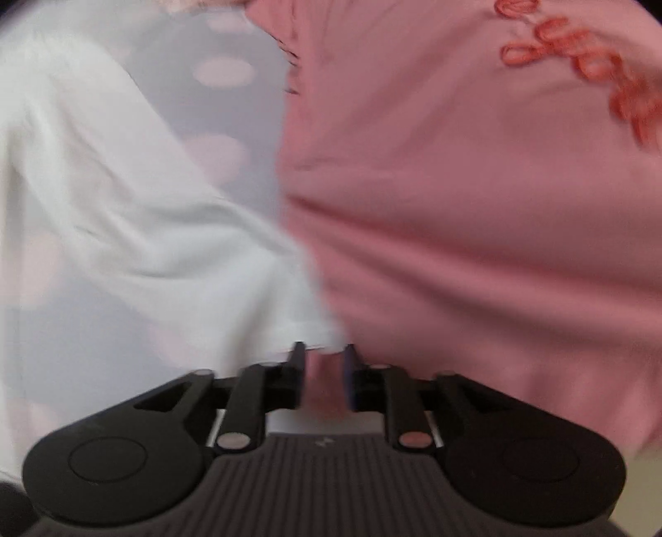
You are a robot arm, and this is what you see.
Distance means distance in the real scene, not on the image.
I want to know how far the point at x=129, y=288 is from the point at x=302, y=496.
roughly 23.9 cm
In this image, which is closer: the point at x=235, y=118 or the point at x=129, y=288?
The point at x=129, y=288 is in front.
how much further is the point at x=278, y=90 than the point at x=118, y=349 from the cam
That's about 12.9 cm.
Estimate the distance between the camera and the point at x=264, y=188.
I'd estimate 28.3 cm.
distance camera the point at x=148, y=284
About 22.2 cm.
How far away from the viewer does the point at x=302, y=496 sit?
I'd estimate 4.0 cm.
what is distance between the point at x=278, y=90 and the point at x=264, y=188
I'd say 15.6 cm.
